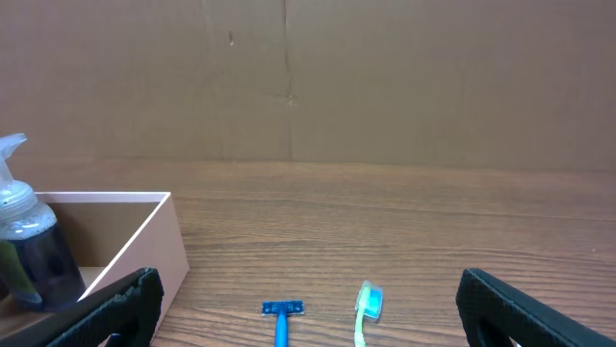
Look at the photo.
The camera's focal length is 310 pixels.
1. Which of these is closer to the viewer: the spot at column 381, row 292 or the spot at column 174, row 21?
spot at column 381, row 292
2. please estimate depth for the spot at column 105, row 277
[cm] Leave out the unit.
21.8
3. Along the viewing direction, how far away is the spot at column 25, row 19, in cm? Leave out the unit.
57.7
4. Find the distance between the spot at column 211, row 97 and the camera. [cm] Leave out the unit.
60.3
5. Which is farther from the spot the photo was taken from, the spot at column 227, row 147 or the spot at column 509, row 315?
spot at column 227, row 147
